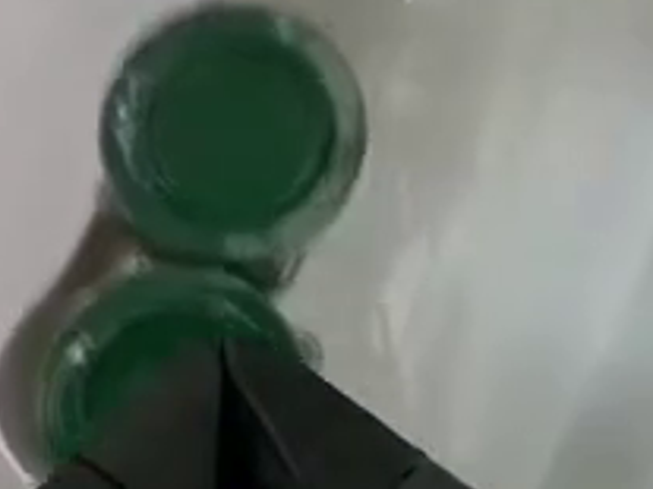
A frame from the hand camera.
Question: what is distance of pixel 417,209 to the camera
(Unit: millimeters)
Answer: 296

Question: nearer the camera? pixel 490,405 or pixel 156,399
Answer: pixel 156,399

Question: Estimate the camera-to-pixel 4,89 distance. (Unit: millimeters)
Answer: 282

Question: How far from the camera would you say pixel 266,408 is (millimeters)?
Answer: 84

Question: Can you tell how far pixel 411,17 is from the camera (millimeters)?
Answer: 300

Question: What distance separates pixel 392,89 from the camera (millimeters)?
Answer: 298

